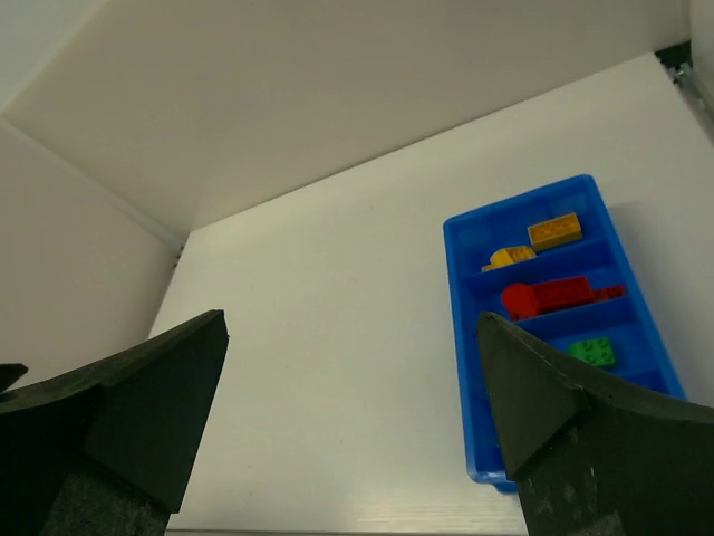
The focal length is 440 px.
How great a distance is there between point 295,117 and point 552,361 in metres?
0.872

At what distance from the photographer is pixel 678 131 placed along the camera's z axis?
0.622 metres

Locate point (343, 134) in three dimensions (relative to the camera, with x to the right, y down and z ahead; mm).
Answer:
(-50, -272, 915)

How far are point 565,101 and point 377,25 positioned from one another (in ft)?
1.160

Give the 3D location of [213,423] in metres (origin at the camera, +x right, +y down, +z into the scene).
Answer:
(-0.263, 0.272, 0.747)

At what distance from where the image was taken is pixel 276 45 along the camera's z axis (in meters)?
0.766

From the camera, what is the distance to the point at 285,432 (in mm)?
662

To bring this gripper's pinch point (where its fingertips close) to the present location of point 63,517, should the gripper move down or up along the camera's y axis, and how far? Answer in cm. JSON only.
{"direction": "down", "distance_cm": 2.4}

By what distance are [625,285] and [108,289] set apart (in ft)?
3.460

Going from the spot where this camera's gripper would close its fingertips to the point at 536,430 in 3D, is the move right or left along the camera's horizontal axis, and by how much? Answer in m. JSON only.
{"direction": "right", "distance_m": 0.044}

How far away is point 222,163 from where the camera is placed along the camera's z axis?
0.999m

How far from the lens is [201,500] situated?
0.670 meters

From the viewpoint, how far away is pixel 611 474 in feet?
0.221

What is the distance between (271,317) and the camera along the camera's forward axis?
0.827 metres

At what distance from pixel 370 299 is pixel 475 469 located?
1.136ft

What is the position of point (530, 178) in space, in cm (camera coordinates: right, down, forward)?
(26.6, -14.1, 70.9)

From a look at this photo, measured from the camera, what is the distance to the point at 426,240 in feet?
2.439

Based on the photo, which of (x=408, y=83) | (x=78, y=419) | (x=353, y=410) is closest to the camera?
(x=78, y=419)

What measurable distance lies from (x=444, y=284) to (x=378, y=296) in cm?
11.5

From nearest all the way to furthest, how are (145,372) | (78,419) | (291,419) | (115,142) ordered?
(78,419), (145,372), (291,419), (115,142)

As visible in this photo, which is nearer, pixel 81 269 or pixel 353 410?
pixel 353 410

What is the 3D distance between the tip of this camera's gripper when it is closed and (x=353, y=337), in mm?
563

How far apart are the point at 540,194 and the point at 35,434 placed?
1.956 feet

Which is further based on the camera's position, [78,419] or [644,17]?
[644,17]

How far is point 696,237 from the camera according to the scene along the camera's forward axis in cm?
52.7

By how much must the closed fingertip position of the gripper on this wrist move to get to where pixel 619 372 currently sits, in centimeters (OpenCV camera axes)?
(28.6, 10.0, 33.1)

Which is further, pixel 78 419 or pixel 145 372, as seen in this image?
pixel 145 372
